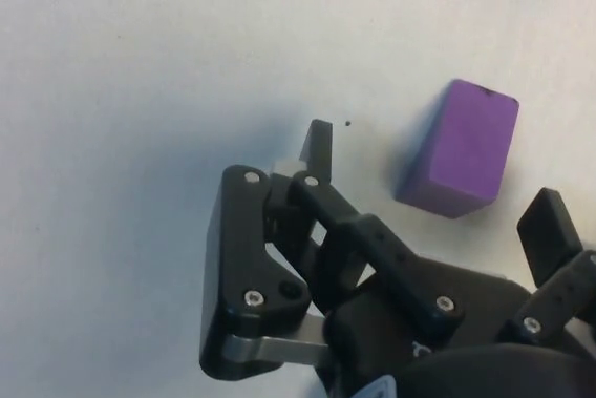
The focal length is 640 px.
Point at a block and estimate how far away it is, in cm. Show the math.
Pixel: (453, 177)
Edge pixels: (439, 214), (484, 88)
Apparent size = sqrt((484 - 439)^2 + (214 - 88)^2) = 134 px
Actual size ≈ 5.5 cm
Depth = focal length * actual size / apparent size = 640 * 5.5 / 134 = 26.3 cm
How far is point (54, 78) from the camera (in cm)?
25.2
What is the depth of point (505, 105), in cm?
24.7
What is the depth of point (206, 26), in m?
0.24
